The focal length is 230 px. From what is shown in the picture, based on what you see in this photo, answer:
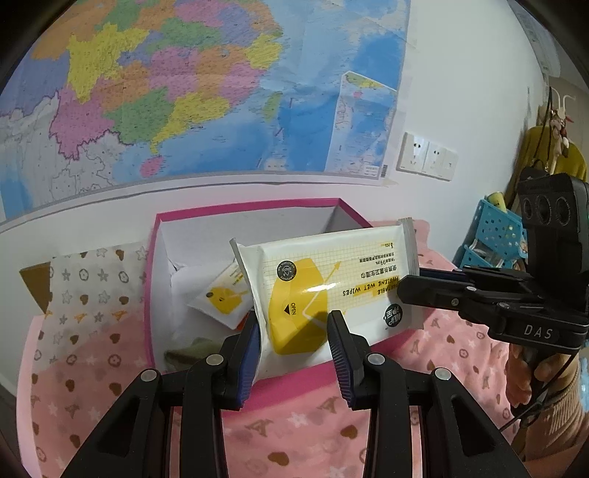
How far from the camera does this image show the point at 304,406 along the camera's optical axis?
202mm

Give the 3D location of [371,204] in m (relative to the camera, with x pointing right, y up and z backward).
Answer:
(0.160, 0.111, -0.446)

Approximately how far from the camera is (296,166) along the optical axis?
33.3 cm

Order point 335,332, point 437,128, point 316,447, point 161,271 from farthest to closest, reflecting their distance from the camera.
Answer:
point 437,128
point 161,271
point 316,447
point 335,332

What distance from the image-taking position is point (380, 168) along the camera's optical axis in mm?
399

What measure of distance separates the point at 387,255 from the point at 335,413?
7.23 inches

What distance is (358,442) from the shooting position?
170 millimetres

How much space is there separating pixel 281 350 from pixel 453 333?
0.34 metres

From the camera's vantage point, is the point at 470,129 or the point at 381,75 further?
the point at 470,129

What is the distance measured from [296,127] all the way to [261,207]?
133 millimetres

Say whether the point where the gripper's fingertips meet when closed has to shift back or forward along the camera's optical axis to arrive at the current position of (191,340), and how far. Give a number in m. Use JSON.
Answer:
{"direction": "forward", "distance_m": 0.098}

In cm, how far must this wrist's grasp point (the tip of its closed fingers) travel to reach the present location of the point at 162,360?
12.3

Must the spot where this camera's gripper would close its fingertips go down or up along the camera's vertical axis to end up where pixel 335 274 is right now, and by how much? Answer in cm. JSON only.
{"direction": "up", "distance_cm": 2.6}

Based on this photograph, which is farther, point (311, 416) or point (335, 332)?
point (311, 416)

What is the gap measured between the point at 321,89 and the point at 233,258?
0.30 m

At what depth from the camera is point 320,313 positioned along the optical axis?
11.2 cm

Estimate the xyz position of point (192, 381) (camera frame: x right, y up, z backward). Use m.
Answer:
(-0.034, -0.041, -0.061)

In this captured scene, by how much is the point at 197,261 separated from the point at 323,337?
259mm

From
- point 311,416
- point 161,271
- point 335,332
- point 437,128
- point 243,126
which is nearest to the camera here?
point 335,332

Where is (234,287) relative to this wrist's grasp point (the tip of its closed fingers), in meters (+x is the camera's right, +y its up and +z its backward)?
(-0.080, -0.005, -0.160)

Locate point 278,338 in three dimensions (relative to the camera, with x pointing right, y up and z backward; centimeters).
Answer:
(-0.8, -4.1, -10.8)

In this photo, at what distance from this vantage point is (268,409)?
194 mm

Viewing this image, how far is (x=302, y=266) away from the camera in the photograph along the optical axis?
0.11 m

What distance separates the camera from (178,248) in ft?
0.95

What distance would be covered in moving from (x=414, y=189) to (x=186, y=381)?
556 millimetres

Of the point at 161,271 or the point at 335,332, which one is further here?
the point at 161,271

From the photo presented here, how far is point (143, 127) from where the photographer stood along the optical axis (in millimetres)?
210
